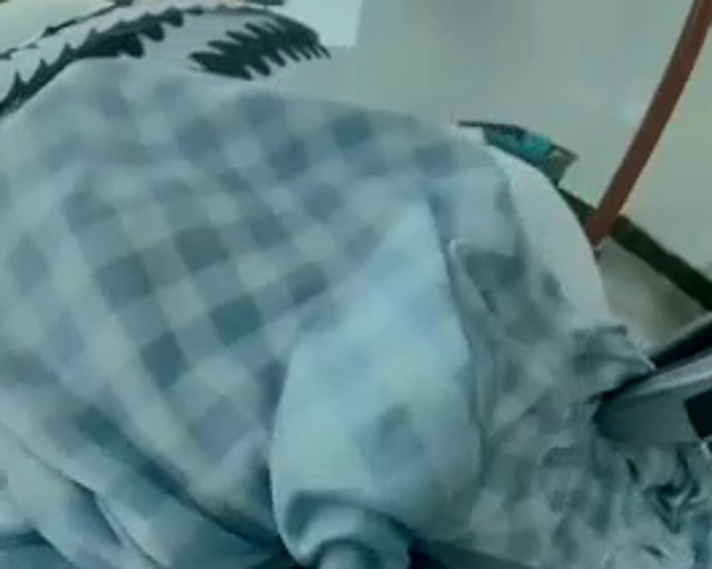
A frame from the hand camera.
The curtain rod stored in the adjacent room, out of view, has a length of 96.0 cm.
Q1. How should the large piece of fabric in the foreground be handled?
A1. It should be grasped gently by an edge or fold and lifted slowly so that it does not snag.

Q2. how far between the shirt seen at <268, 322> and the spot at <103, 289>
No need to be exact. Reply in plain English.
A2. distance from the shirt seen at <268, 322> to the spot at <103, 289> is roughly 5 centimetres

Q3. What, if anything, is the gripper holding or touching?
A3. Apparently the checkered fabric.

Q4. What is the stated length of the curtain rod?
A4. 96.0 cm

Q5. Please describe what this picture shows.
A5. The picture shows a rumpled, checkered piece of fabric in pale bluish-grey tones lying in front of a light background, with a reddish-brown strip at the upper right.

